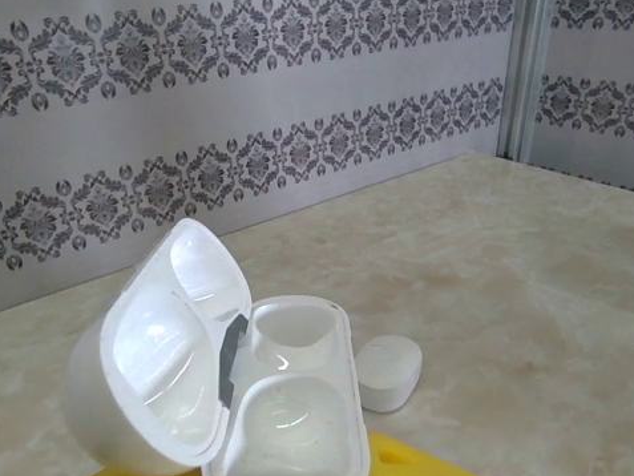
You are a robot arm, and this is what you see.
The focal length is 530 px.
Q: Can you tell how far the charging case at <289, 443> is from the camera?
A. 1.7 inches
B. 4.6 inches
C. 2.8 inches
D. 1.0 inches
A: C.
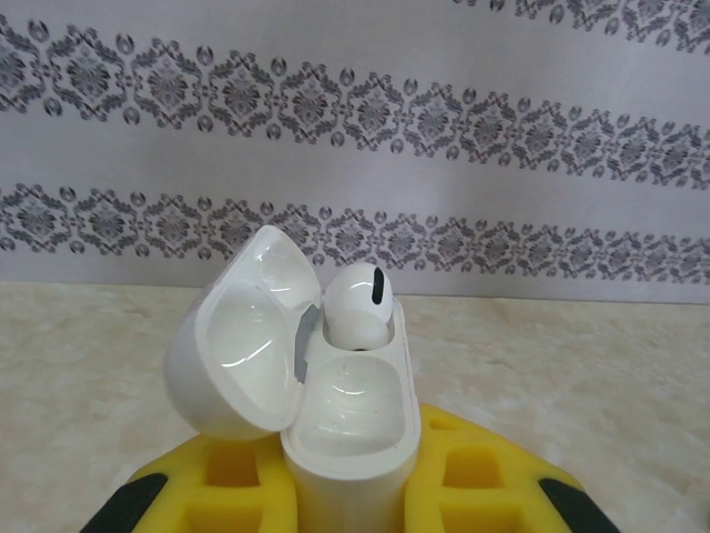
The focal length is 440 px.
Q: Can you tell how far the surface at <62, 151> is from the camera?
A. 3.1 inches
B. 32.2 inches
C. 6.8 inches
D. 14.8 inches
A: D.
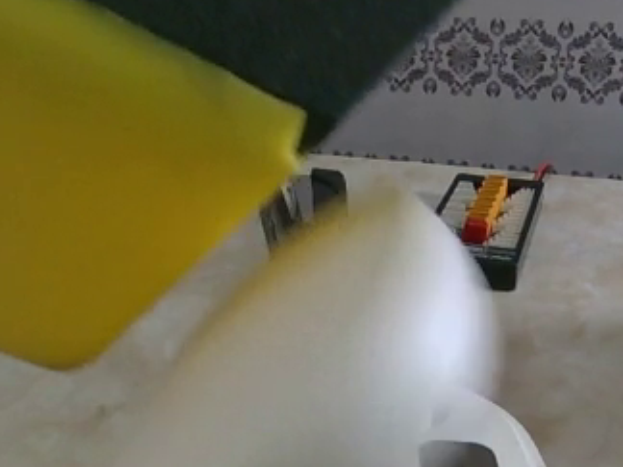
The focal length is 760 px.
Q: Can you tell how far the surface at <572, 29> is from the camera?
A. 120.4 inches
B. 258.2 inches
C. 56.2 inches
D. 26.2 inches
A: D.
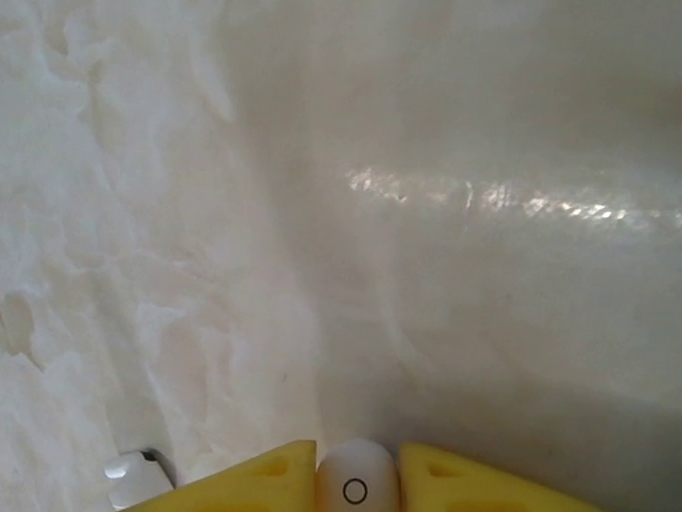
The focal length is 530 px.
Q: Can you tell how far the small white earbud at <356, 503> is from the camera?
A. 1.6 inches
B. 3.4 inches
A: B.
